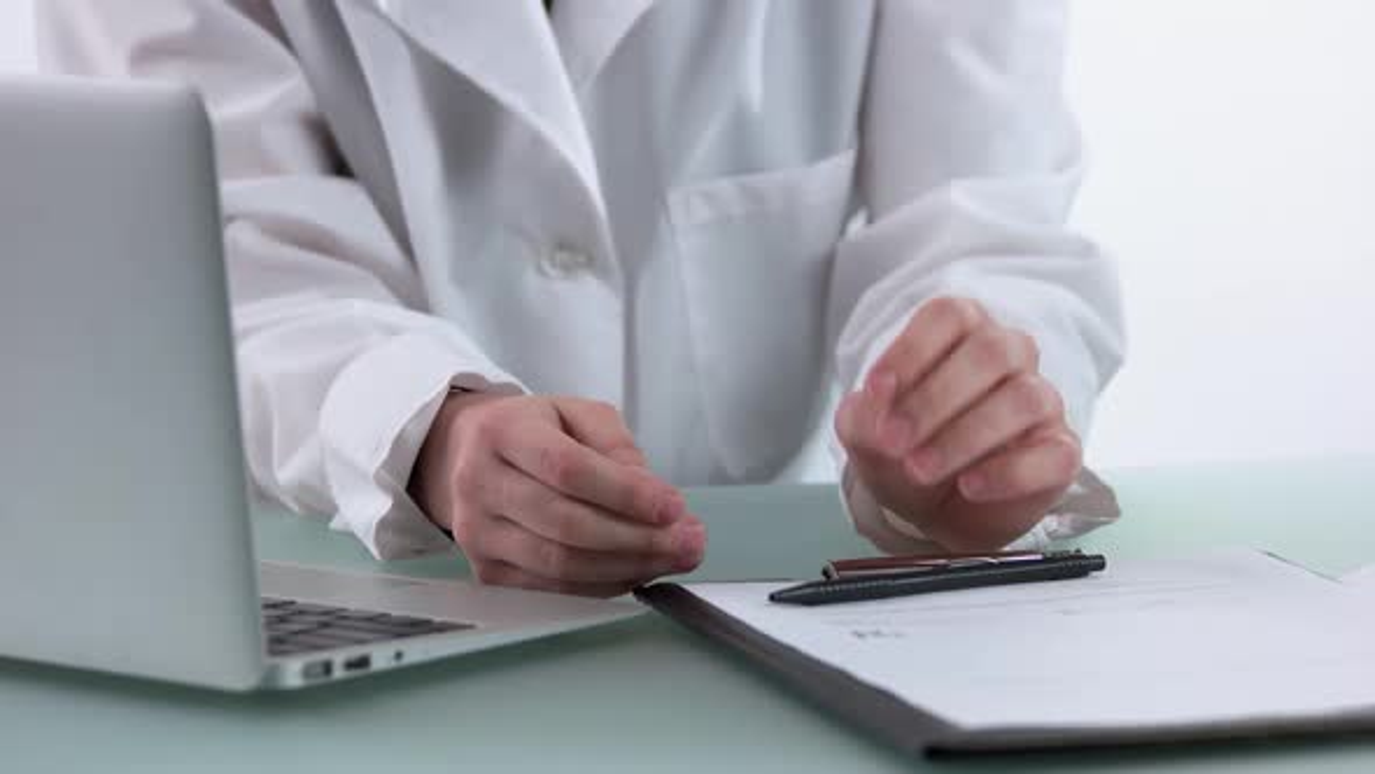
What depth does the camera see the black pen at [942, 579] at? Somewhere near 43.7 inches.
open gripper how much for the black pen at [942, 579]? About 0.4 inches, judging by the image.
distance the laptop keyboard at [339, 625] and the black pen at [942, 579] Somewhere around 10.1 inches.
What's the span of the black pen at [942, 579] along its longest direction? Maybe 5.7 inches.
